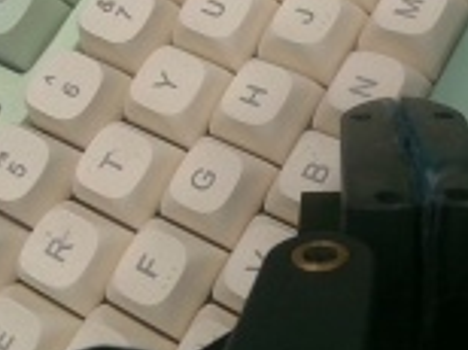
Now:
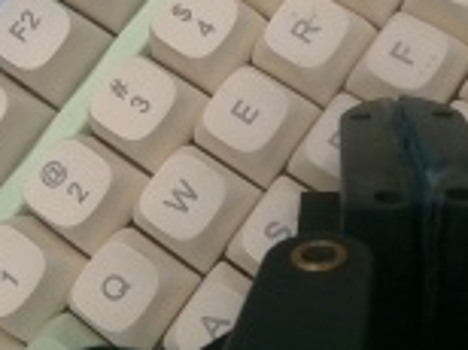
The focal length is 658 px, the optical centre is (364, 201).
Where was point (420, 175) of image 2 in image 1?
on the gripper
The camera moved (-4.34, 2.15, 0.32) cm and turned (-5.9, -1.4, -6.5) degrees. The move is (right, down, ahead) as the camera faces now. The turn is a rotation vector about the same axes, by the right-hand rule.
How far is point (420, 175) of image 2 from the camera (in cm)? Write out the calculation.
Match in image 1: it moves with the camera, so can't triangulate
Estimated depth: about 8.7 cm
